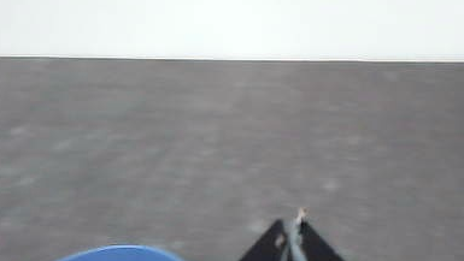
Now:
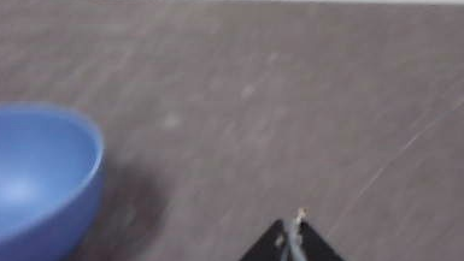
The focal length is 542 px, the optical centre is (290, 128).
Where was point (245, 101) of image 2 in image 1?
[333, 198]
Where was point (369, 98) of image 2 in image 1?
[462, 193]
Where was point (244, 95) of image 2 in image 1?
[331, 190]
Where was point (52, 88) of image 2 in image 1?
[145, 182]
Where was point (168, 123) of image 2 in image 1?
[258, 226]
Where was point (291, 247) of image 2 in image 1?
on the gripper
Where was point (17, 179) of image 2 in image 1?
out of view
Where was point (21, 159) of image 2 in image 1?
out of view
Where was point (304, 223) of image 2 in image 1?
on the gripper
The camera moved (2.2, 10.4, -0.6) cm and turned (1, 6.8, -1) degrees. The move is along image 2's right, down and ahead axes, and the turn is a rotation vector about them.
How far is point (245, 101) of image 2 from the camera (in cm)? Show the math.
Match in image 1: (333, 198)
Lens distortion: small
With the camera's turn undone = (333, 198) rotated by (-1, -6.8, 1) degrees = (267, 208)
Disparity in y = 208 - 101 = 107 px
Pixels from centre = 208 - 128 = 80 px
Depth = (focal length * move down - pixels from centre * move ahead) / disparity = (542 * 10.4 - 80 * (-0.6)) / 107 = (5636.8 - (-48)) / 107 = 5684.8 / 107 = 53.1 cm
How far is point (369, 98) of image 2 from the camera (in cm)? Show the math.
Match in image 1: (462, 193)
Lens distortion: small
With the camera's turn undone = (462, 193) rotated by (-1, -6.8, 1) degrees = (393, 203)
Disparity in y = 203 - 98 = 105 px
Pixels from centre = 203 - 128 = 75 px
Depth = (focal length * move down - pixels from centre * move ahead) / disparity = (542 * 10.4 - 75 * (-0.6)) / 105 = (5636.8 - (-45)) / 105 = 5681.8 / 105 = 54.1 cm
